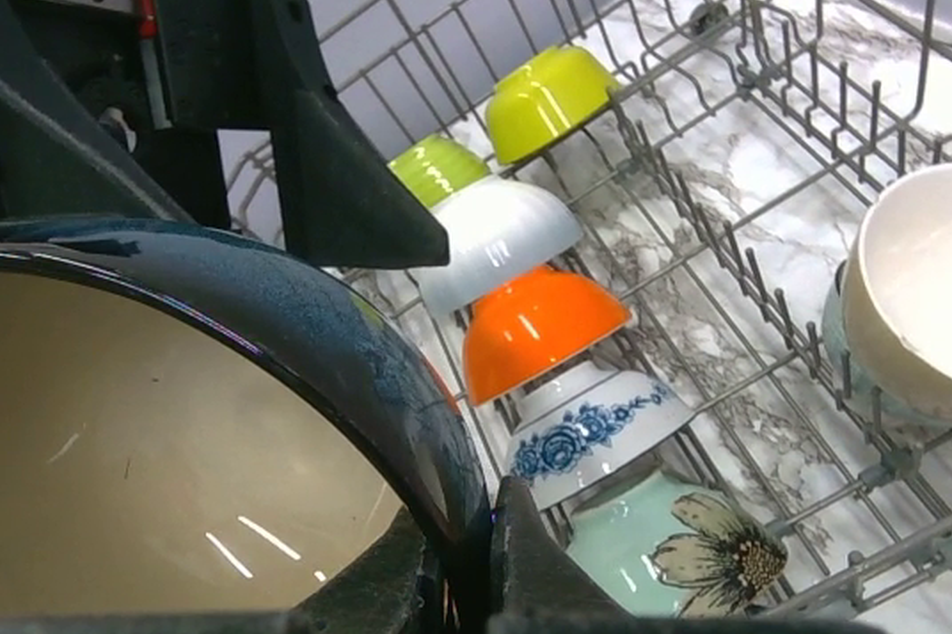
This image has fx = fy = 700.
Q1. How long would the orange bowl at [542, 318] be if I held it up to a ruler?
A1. Somewhere around 9.6 cm.

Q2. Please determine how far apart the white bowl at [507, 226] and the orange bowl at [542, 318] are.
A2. I'd say 7.1 cm.

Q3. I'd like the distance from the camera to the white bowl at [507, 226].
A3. I'd say 43.6 cm.

